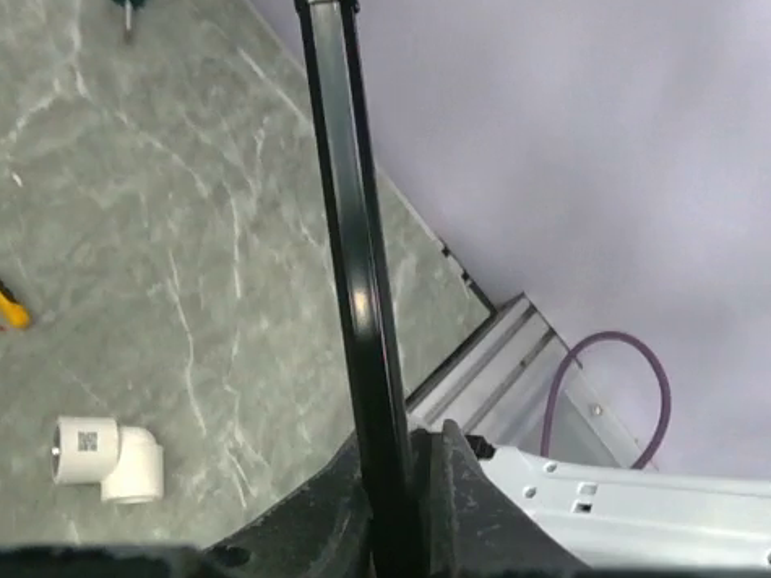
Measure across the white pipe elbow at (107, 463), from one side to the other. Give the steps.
Actual span ≈ 4.8 cm
Opposite edges: (107, 418), (107, 502)
Span in pixels = 502 − 418 = 84 px
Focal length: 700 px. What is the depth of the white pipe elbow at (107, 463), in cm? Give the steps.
Depth = focal length × actual span ÷ span in pixels = 700 × 4.8 ÷ 84 = 40.0 cm
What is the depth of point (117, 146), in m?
0.489
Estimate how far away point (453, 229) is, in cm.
66.9
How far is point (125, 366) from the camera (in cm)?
44.5
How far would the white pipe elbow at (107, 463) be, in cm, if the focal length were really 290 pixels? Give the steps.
Depth = focal length × actual span ÷ span in pixels = 290 × 4.8 ÷ 84 = 16.6 cm
